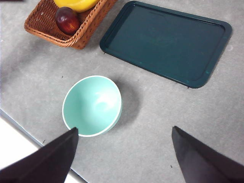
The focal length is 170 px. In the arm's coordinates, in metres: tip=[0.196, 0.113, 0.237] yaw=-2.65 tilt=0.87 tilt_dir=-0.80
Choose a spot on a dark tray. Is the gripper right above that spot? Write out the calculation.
Dark tray: pixel (167, 42)
Going straight down, the gripper lands at: (161, 158)
Error right in the image ≈ 0.037 m
Error up in the image ≈ 0.242 m
Image right, in the arm's axes = (cos(yaw), sin(yaw)) = (cos(-2.65), sin(-2.65)) = (-0.882, -0.472)
Image up, in the arm's axes = (-sin(yaw), cos(yaw)) = (0.472, -0.882)
Move = error right × image right + error up × image up = 0.037 × (-0.882, -0.472) + 0.242 × (0.472, -0.882) = (0.082, -0.231) m
Goal = tip + move = (0.196, 0.113) + (0.082, -0.231) = (0.278, -0.118) m
Length of the move = √(0.082² + (-0.231)²) = 0.245 m
Lined up (within 0.02 m)? 0.245 ≥ 0.02, so no
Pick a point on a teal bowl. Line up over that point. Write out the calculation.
Teal bowl: pixel (92, 105)
Going straight down, the gripper lands at: (161, 158)
Error right in the image ≈ -0.140 m
Error up in the image ≈ 0.109 m
Image right, in the arm's axes = (cos(yaw), sin(yaw)) = (cos(-2.65), sin(-2.65)) = (-0.882, -0.472)
Image up, in the arm's axes = (-sin(yaw), cos(yaw)) = (0.472, -0.882)
Move = error right × image right + error up × image up = -0.140 × (-0.882, -0.472) + 0.109 × (0.472, -0.882) = (0.175, -0.030) m
Goal = tip + move = (0.196, 0.113) + (0.175, -0.030) = (0.371, 0.083) m
Length of the move = √(0.175² + (-0.030)²) = 0.178 m
Lined up to begin with (within 0.02 m)? 0.178 ≥ 0.02, so no
